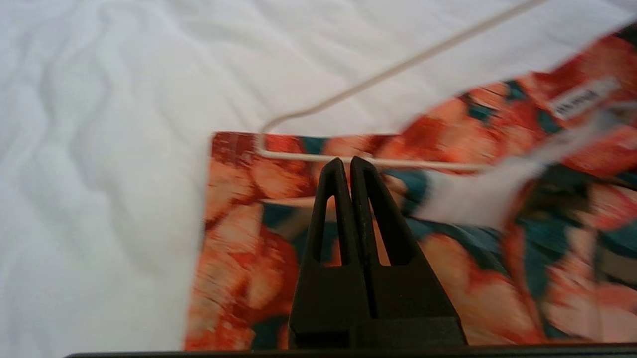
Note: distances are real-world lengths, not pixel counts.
[INFO] dist the spot at pixel column 273, row 85 to the spot at pixel column 394, row 41: 4 inches
[INFO] dist the spot at pixel column 20, row 118 to the spot at pixel column 343, row 96: 9 inches
[INFO] dist the spot at pixel column 213, row 186 to the spot at pixel column 183, row 91: 3 inches
